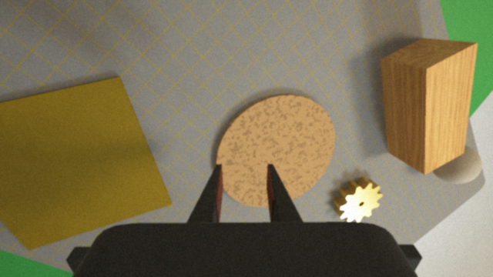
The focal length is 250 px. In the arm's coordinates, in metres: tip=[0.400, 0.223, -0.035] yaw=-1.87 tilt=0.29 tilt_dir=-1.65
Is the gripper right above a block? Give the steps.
Block: pixel (427, 101)
Spot straight below the gripper: (225, 137)
Error right in the image ≈ 0.135 m
Error up in the image ≈ 0.024 m
Image right, in the arm's axes = (cos(yaw), sin(yaw)) = (cos(-1.87), sin(-1.87)) = (-0.295, -0.956)
Image up, in the arm's axes = (-sin(yaw), cos(yaw)) = (0.956, -0.295)
Move = error right × image right + error up × image up = 0.135 × (-0.295, -0.956) + 0.024 × (0.956, -0.295) = (-0.017, -0.136) m
Target = tip + move = (0.400, 0.223) + (-0.017, -0.136) = (0.383, 0.087) m
Distance to move = √((-0.017)² + (-0.136)²) = 0.137 m
Lined up (within 0.02 m)? 0.137 ≥ 0.02, so no
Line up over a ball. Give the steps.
Ball: pixel (461, 168)
Spot straight below the gripper: (225, 137)
Error right in the image ≈ 0.212 m
Error up in the image ≈ -0.049 m
Image right, in the arm's axes = (cos(yaw), sin(yaw)) = (cos(-1.87), sin(-1.87)) = (-0.295, -0.956)
Image up, in the arm's axes = (-sin(yaw), cos(yaw)) = (0.956, -0.295)
Move = error right × image right + error up × image up = 0.212 × (-0.295, -0.956) + (-0.049) × (0.956, -0.295) = (-0.109, -0.188) m
Target = tip + move = (0.400, 0.223) + (-0.109, -0.188) = (0.291, 0.035) m
Distance to move = √((-0.109)² + (-0.188)²) = 0.217 m
Lined up already (within 0.02 m)? 0.217 ≥ 0.02, so no
